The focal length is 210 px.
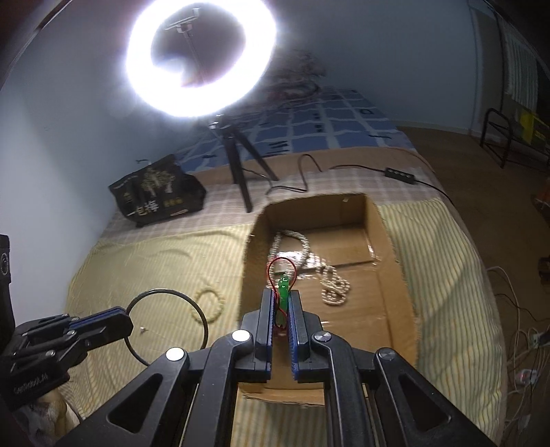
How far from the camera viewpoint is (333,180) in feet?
1.406

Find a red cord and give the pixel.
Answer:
(282, 268)

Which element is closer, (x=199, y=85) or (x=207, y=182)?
(x=199, y=85)

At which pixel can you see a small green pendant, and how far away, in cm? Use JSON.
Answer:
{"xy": [284, 285], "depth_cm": 12.9}

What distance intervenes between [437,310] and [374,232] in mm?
144

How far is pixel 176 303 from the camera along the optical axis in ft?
1.023

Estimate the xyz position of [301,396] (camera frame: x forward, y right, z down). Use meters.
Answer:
(0.175, 0.025, 0.164)

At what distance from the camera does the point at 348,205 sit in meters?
0.306

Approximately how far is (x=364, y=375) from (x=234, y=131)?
417 millimetres

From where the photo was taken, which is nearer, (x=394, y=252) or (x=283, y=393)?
(x=283, y=393)

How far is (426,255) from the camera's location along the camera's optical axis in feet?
0.852

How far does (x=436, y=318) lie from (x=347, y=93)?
4.449 feet

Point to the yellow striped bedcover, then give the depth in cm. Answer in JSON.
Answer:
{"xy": [138, 268], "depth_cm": 38.5}

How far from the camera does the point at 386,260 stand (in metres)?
0.238

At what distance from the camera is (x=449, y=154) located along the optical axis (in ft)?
3.173

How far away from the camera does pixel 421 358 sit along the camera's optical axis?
179 mm

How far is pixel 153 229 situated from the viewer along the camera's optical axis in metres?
0.469

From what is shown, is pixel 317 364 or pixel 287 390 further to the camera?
pixel 287 390

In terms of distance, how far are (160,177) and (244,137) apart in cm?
20.6

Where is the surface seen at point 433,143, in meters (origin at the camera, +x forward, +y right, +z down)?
(1.072, 1.105, -0.671)
